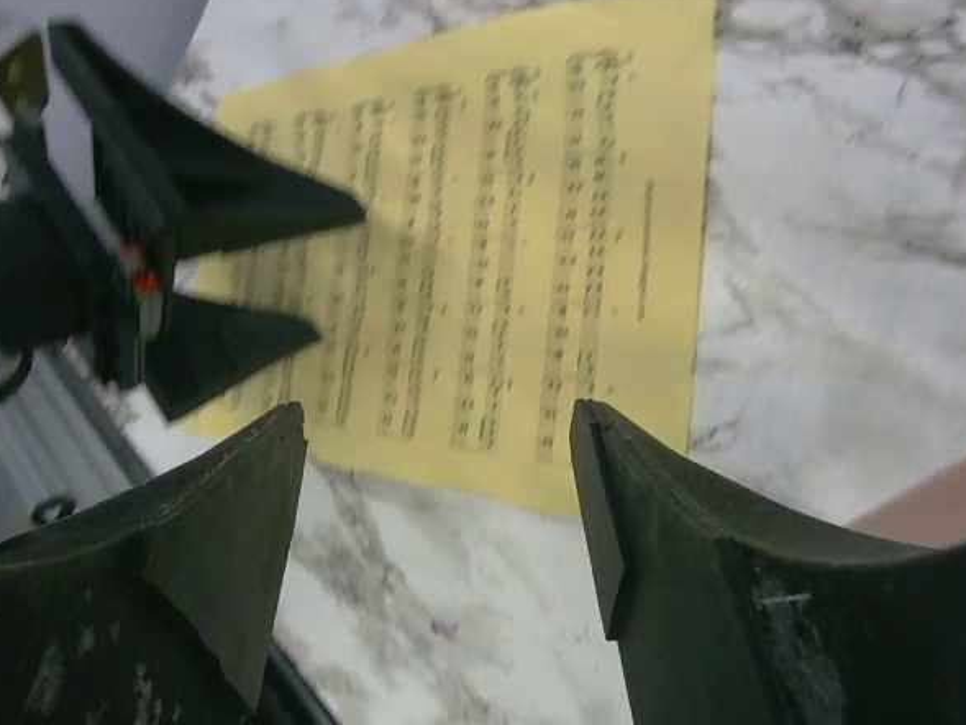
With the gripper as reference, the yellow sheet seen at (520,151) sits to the right.
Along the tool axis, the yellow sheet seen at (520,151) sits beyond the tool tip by 16.1 centimeters.
